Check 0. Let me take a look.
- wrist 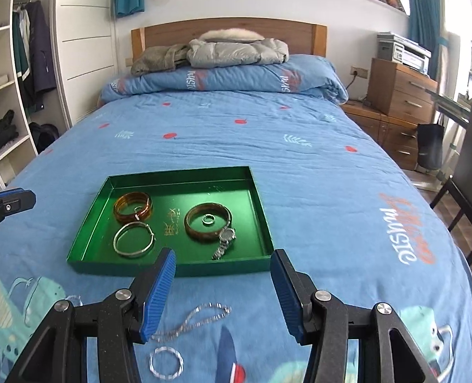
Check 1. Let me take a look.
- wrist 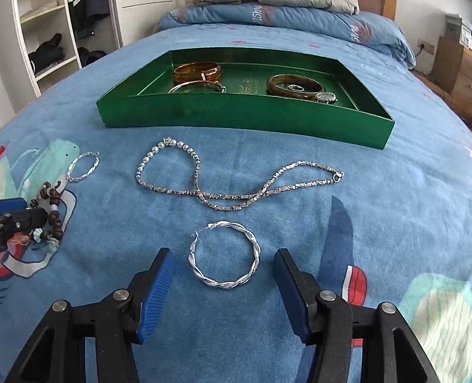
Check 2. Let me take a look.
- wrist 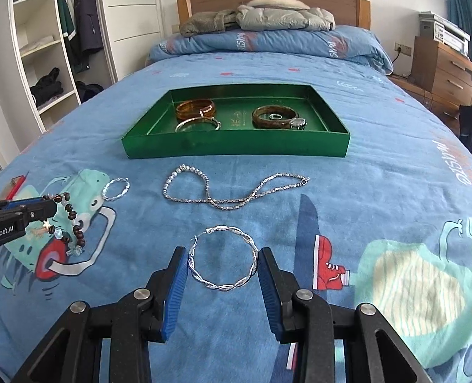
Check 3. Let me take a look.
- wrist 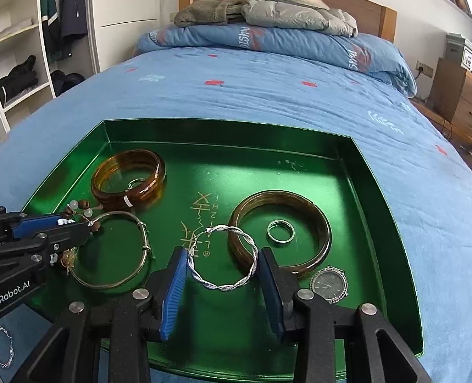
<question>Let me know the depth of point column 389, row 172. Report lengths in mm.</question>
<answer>239</answer>
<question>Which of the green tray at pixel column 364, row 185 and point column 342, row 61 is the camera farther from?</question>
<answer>point column 342, row 61</answer>
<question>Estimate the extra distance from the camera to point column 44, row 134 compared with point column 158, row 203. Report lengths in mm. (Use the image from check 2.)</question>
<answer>265</answer>
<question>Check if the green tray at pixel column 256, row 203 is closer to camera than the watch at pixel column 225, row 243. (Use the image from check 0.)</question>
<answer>No.</answer>
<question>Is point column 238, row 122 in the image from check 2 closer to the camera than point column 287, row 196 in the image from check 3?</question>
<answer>No.</answer>
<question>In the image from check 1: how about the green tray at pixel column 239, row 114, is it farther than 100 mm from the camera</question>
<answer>Yes.</answer>
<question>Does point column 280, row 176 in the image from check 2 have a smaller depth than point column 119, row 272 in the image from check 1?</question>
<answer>No.</answer>
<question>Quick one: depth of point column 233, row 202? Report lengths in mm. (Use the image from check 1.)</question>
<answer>139</answer>
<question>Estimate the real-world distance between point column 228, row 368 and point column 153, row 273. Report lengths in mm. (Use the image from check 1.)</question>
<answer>59</answer>
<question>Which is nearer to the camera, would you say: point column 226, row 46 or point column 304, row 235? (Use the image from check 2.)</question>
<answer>point column 304, row 235</answer>
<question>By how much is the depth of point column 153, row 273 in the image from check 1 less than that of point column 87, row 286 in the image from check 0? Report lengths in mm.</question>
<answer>155</answer>
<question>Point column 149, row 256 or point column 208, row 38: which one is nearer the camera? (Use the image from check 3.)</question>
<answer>point column 149, row 256</answer>
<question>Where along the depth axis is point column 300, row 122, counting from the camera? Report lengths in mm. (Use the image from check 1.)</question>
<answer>178</answer>
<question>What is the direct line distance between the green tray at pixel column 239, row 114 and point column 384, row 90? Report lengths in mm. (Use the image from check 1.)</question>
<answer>352</answer>
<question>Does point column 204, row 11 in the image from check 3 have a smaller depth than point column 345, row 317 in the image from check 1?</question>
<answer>No.</answer>
